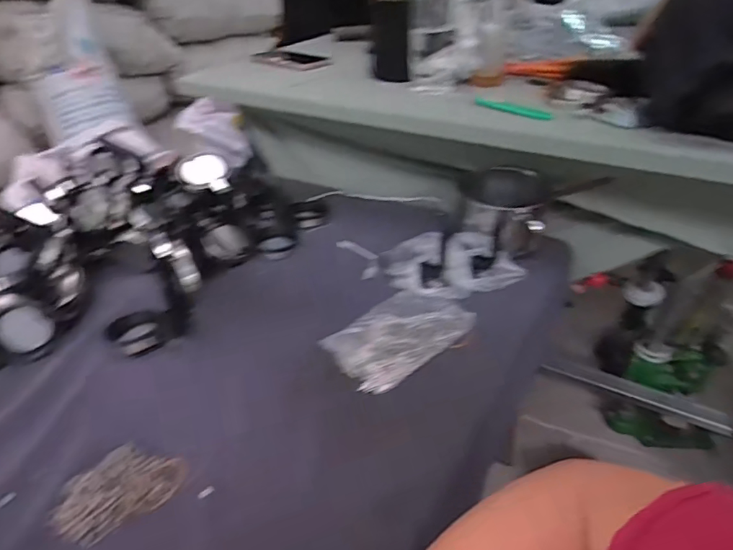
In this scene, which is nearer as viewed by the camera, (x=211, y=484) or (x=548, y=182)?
(x=211, y=484)

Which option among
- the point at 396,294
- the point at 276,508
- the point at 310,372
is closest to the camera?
the point at 276,508

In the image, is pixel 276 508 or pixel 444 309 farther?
pixel 444 309

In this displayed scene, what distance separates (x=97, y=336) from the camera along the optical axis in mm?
646

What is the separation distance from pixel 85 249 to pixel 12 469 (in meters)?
0.333

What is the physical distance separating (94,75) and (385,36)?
1815 millimetres

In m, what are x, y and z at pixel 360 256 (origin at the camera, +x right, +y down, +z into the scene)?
(-0.008, -0.027, 0.751)

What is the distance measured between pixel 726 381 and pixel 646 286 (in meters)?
0.225

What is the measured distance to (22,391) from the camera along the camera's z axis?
57.7 centimetres

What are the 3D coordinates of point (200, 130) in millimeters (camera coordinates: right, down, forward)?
(-355, -308, 1110)

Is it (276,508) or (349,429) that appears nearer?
(276,508)

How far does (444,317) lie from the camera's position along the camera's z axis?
635 mm

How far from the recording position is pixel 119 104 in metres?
2.193

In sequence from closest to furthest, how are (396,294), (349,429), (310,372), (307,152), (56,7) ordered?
1. (349,429)
2. (310,372)
3. (396,294)
4. (307,152)
5. (56,7)

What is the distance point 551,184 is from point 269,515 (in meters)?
0.569

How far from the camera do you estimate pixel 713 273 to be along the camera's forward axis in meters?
0.938

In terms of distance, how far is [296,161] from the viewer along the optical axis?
1019mm

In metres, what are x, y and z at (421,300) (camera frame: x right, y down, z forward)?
(0.071, 0.034, 0.666)

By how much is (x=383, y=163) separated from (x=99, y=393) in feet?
1.954

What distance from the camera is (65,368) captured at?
60.4cm

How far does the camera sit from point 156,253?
710 millimetres

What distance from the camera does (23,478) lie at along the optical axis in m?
0.489
